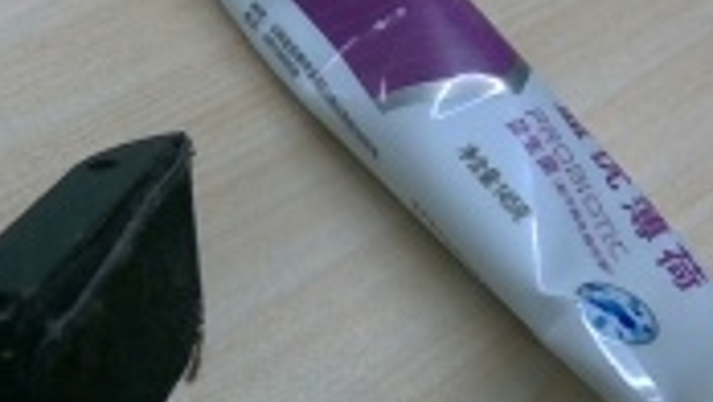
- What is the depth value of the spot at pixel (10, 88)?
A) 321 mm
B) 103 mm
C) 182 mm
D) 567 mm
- C)
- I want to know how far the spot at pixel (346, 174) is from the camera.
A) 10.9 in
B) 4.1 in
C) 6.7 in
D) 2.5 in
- C)
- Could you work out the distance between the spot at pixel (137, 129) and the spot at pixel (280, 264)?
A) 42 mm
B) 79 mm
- A)
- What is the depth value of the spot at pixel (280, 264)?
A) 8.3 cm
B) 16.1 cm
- B)
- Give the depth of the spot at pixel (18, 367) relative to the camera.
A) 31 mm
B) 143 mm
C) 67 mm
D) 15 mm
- C)
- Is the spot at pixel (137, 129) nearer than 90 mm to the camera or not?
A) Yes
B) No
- B)
